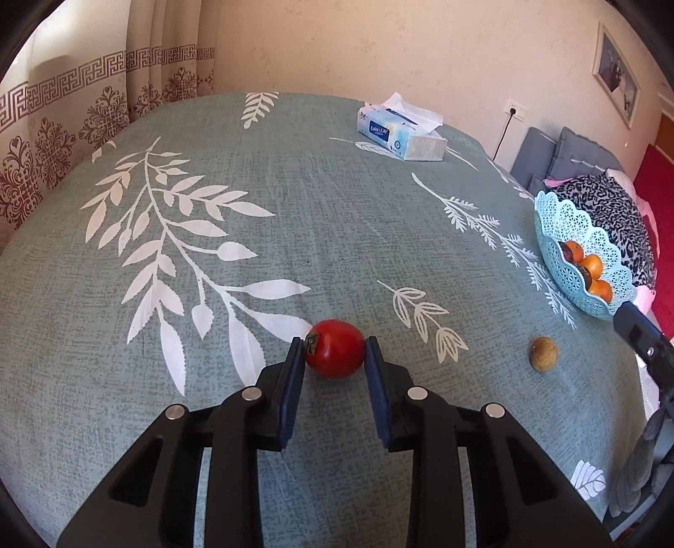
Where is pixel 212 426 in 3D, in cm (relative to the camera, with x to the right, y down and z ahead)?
(-3.9, 4.7, 6.6)

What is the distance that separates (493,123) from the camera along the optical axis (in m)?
1.048

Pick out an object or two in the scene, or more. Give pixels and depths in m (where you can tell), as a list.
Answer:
- basket [560,219]
- small red fruit [335,354]: 0.108 m
- teal leaf-print tablecloth [295,202]: 0.225 m
- brown fruit [544,353]: 0.140 m
- tissue box [400,133]: 0.312 m

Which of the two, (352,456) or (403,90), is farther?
(403,90)

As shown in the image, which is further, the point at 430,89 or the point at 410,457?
the point at 430,89

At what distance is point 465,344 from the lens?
0.518 feet

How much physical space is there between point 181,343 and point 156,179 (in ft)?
0.648

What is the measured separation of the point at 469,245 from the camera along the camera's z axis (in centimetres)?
23.1

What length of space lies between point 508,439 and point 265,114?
482 mm

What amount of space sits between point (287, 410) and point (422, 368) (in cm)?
9.5

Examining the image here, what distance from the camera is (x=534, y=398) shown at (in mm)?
130

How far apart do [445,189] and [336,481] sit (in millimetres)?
324

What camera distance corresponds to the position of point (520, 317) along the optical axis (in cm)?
18.1

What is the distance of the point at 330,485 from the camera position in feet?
0.297

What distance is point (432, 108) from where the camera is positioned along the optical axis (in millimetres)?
998

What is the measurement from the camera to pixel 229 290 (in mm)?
153

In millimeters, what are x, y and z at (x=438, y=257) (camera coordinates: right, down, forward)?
(90, -18, 211)

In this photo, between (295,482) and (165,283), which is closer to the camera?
(295,482)
